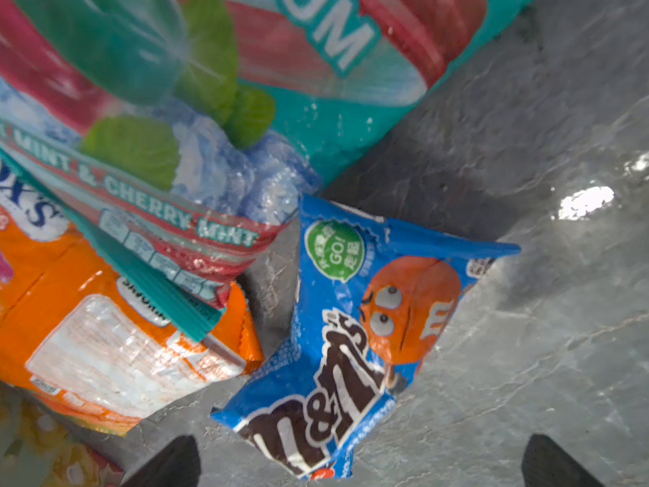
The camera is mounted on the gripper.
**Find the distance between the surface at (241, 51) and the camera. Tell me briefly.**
Looks like 75 millimetres.

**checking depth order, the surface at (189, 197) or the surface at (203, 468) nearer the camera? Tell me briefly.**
The surface at (189, 197) is closest.

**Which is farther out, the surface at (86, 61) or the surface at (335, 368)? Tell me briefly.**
The surface at (335, 368), it's more distant.

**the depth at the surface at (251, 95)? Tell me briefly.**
Close to 79 millimetres.

